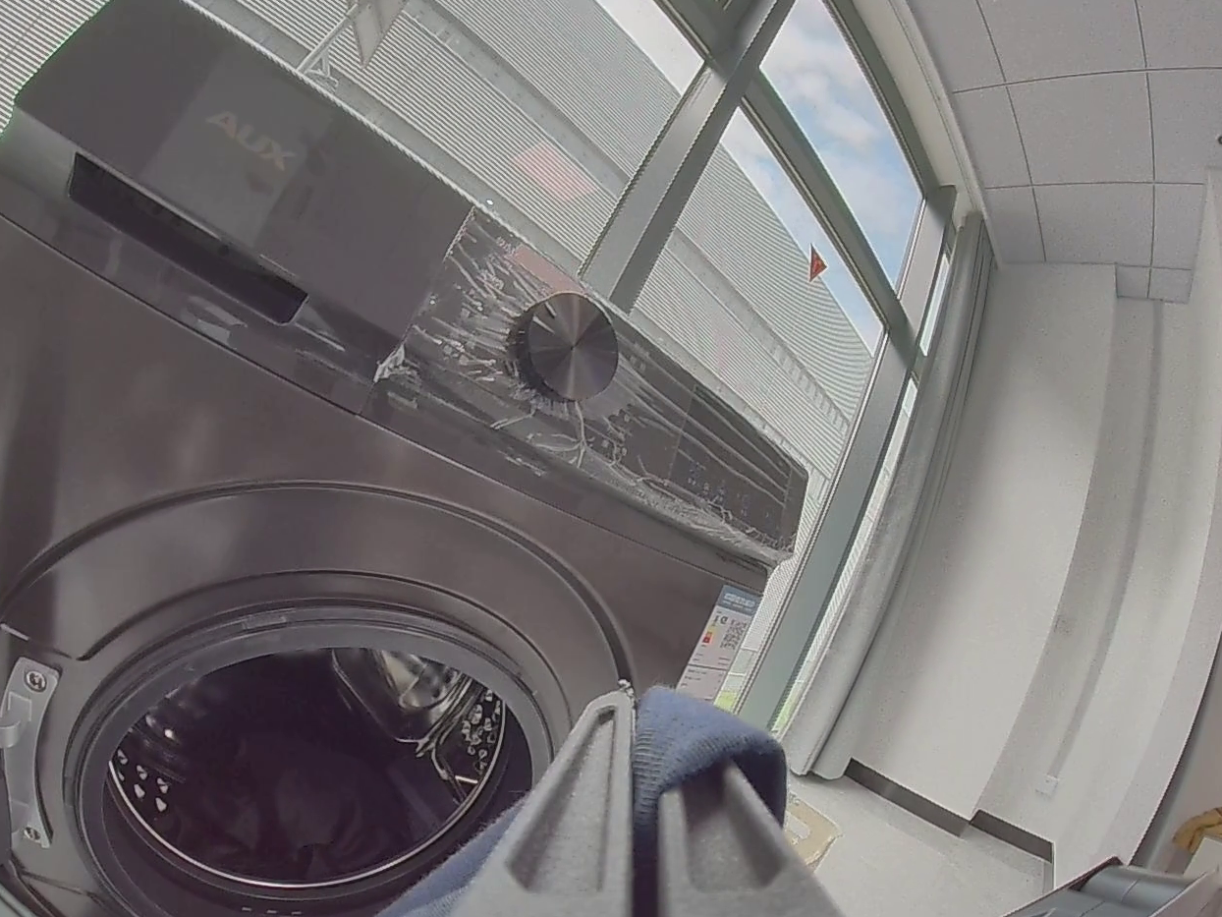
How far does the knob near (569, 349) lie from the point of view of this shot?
approximately 0.270 meters
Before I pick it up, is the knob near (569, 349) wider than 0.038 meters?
yep
